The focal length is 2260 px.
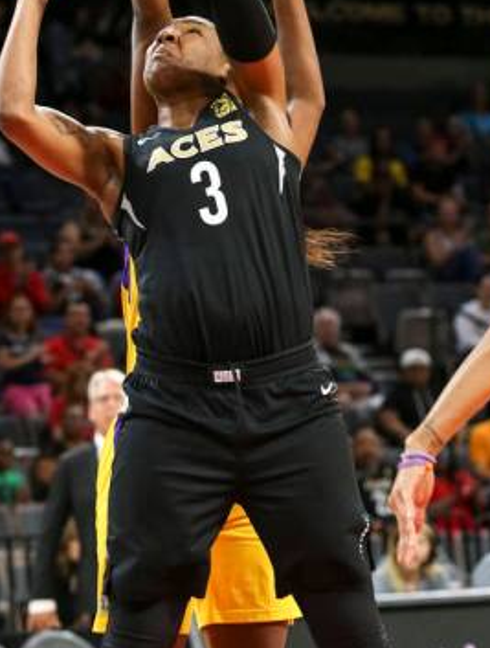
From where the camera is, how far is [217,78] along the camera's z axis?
5351 mm

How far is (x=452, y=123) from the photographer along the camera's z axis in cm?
2192

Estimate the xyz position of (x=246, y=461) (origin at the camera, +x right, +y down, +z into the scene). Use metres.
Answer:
(0.00, 0.31, 5.03)

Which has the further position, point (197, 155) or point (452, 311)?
point (452, 311)

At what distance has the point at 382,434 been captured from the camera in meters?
15.6

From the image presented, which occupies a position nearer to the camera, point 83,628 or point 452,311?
point 83,628

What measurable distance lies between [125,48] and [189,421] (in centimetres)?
1625

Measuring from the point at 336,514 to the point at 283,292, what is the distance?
516 mm

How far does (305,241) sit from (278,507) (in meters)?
0.69

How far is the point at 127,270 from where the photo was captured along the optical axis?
17.9 ft

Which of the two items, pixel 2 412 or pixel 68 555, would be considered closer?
pixel 68 555

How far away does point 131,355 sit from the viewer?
212 inches

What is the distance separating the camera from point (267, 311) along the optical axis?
510 centimetres

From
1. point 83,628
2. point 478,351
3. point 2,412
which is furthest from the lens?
point 2,412

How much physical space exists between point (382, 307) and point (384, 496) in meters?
5.22

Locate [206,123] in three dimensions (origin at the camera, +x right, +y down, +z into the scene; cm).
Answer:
(-9, -47, 530)

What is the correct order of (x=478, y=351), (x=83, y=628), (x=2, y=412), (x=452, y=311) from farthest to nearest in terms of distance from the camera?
(x=452, y=311) → (x=2, y=412) → (x=83, y=628) → (x=478, y=351)

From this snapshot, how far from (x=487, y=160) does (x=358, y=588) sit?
17.1 m

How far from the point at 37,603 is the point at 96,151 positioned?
15.9 ft

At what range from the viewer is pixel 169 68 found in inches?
209

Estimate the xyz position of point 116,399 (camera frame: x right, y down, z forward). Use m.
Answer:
(-0.49, 0.29, 8.60)

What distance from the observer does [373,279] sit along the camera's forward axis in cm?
1895

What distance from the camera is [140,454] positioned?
5.03 m
